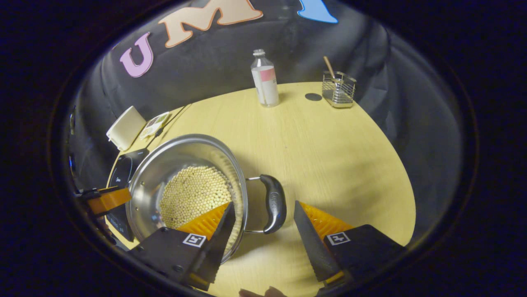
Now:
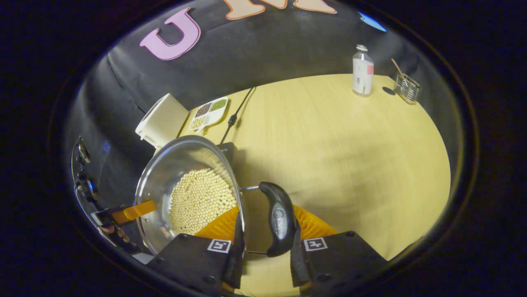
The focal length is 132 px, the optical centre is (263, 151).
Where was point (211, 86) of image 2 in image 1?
[161, 102]
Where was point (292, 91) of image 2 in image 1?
[208, 108]
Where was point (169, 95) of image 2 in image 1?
[132, 107]
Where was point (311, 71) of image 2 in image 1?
[236, 87]
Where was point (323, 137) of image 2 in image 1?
hidden
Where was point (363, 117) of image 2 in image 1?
[248, 128]
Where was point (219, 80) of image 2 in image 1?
[165, 97]
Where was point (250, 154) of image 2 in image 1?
hidden
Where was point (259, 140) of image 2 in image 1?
hidden
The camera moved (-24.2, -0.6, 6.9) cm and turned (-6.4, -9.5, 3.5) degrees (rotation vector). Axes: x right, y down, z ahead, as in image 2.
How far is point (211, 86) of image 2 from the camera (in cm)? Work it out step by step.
Same point in image 1: (161, 102)
Lens distortion: too large to triangulate
Estimated depth ≈ 45.0 cm
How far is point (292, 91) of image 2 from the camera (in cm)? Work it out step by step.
Same point in image 1: (208, 108)
Lens distortion: too large to triangulate
Estimated depth ≈ 38.9 cm
